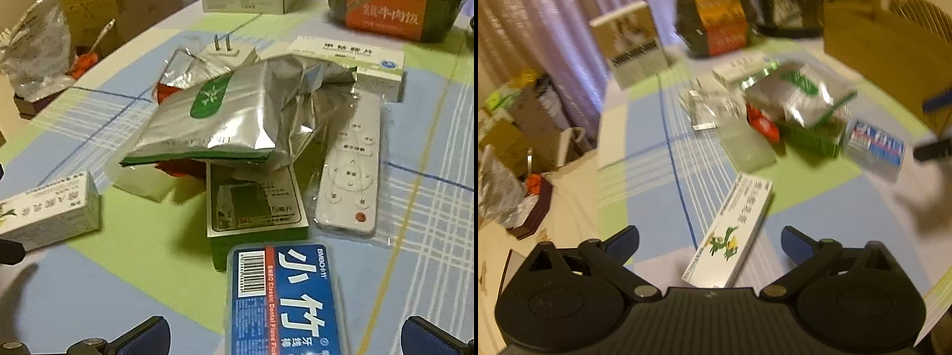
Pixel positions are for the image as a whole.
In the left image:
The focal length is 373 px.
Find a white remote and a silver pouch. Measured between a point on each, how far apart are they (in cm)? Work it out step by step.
White remote: pixel (352, 164), depth ~ 25.5 cm
Silver pouch: pixel (223, 110), depth ~ 17.5 cm
Offset in the image plane ~ 7.9 cm
Depth offset = 25.5 - 17.5 = 8.0 cm
Total distance = sqrt(offset in the image plane**2 + depth offset**2) = sqrt(7.9**2 + 8.0**2) = 11.2 cm
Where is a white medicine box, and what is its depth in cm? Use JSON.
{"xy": [357, 58], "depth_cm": 33.5}
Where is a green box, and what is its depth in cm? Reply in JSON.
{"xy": [252, 204], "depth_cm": 21.0}
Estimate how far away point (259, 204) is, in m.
0.211
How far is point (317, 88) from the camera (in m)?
0.237
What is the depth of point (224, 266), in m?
0.216
